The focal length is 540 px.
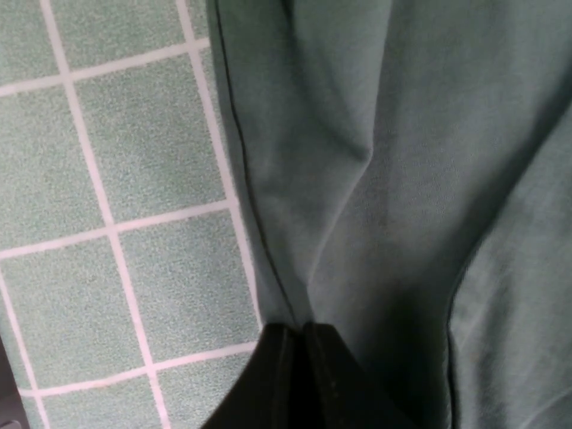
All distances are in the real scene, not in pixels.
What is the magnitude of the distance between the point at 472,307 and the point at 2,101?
158 mm

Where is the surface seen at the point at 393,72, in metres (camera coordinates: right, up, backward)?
(0.031, 0.041, -0.159)

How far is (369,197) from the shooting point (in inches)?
6.52

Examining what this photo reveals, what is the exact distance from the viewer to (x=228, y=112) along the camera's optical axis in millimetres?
164

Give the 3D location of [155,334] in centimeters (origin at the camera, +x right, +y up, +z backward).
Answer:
(-4.3, -4.0, -17.7)

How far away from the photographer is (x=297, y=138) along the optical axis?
163mm

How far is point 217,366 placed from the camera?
179mm

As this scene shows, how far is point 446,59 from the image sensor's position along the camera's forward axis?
0.16m

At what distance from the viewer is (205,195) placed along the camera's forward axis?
0.556ft

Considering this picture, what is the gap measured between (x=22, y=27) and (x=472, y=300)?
0.525ft

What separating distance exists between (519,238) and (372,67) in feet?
0.23

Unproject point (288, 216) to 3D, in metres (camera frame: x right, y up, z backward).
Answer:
(0.001, -0.001, -0.165)

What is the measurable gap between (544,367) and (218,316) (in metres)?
0.10

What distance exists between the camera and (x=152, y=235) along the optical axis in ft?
0.56

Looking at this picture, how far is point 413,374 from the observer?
175mm

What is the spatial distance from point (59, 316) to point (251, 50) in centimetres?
10.5

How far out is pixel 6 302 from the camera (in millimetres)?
176
